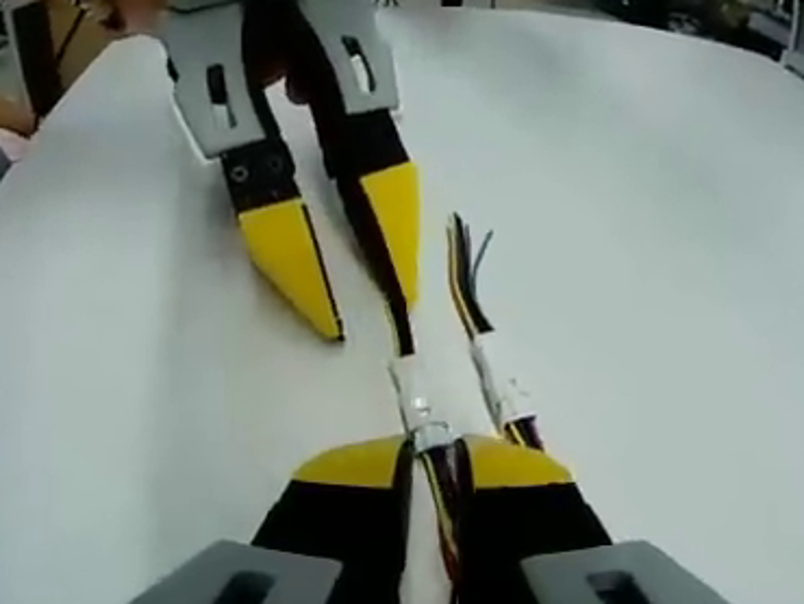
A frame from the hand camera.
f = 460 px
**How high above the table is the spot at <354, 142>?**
5.1 centimetres

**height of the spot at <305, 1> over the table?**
9.2 centimetres

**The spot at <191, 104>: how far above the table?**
6.7 centimetres

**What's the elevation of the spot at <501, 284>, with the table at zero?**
0.0 centimetres

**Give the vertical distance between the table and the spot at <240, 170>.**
5.0 centimetres

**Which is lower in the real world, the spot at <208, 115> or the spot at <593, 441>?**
The spot at <593, 441>

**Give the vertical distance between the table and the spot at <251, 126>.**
5.9 centimetres

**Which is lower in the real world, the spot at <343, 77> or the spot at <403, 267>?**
The spot at <403, 267>

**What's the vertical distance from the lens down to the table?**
12.9 centimetres

